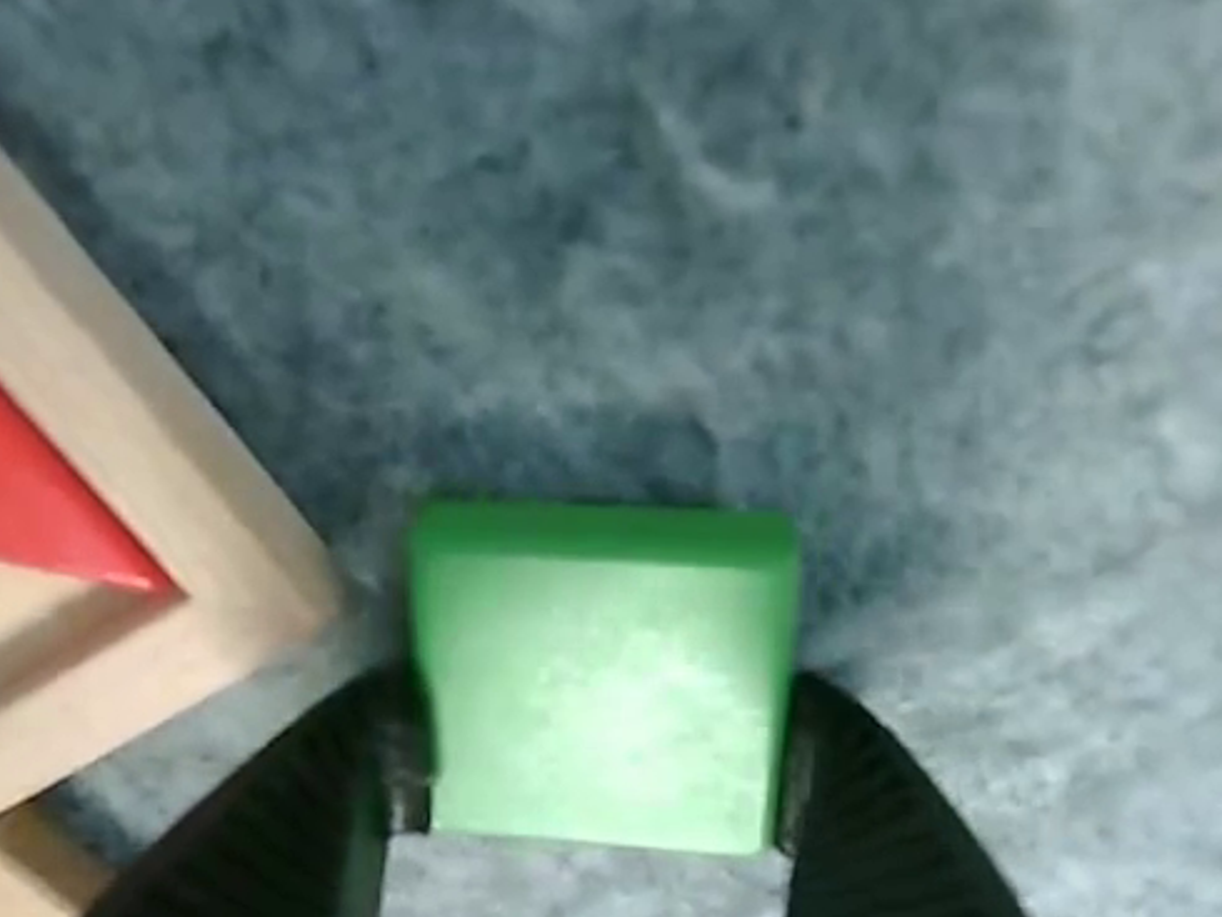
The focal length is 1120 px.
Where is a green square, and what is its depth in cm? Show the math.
Position in the image: (601, 648)
Edge pixels: (420, 669), (787, 685)
Span in pixels = sqrt((787 - 420)^2 + (685 - 669)^2) = 367 px
Real span: about 3.4 cm
Distance = focal length * real span / span in pixels = 1120 * 3.4 / 367 = 10.4 cm
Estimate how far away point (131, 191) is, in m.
0.098
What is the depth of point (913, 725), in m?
0.119
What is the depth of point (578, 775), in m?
0.109
